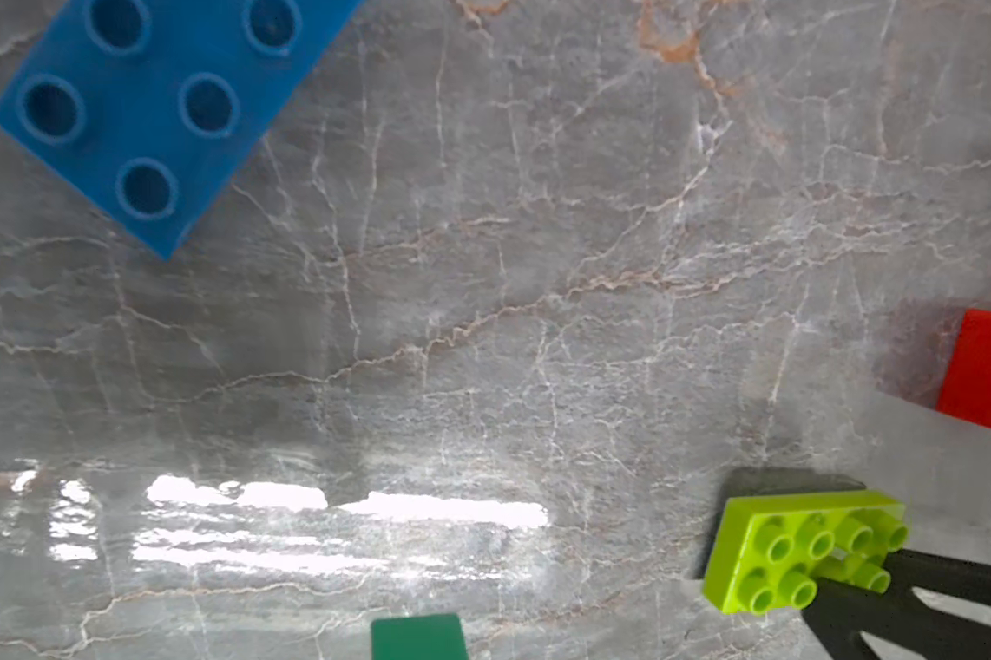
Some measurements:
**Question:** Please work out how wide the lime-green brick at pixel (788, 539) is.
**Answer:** 3.2 cm

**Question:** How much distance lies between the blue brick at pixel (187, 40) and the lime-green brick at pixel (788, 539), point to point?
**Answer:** 18.6 cm

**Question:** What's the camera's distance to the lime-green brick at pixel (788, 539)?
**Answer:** 16.8 cm

